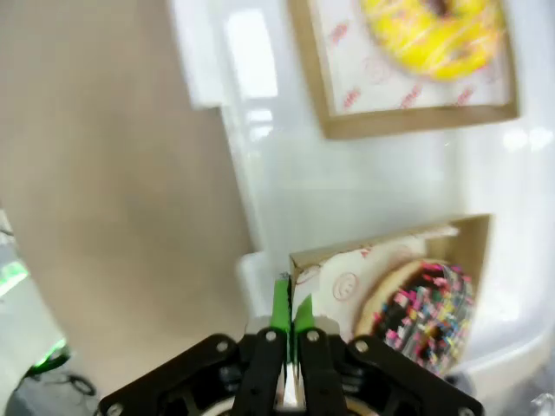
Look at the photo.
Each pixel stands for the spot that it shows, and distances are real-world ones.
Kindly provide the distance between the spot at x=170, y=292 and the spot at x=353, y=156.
~0.181 m
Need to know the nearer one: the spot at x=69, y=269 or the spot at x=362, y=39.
The spot at x=362, y=39
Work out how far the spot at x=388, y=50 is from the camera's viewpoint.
~0.158 m
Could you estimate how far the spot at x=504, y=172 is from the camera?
~0.201 m
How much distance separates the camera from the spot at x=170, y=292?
~0.248 m
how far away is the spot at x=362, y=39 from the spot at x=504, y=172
~0.150 m
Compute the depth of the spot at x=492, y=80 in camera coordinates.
~0.165 m
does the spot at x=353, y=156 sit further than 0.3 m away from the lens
No
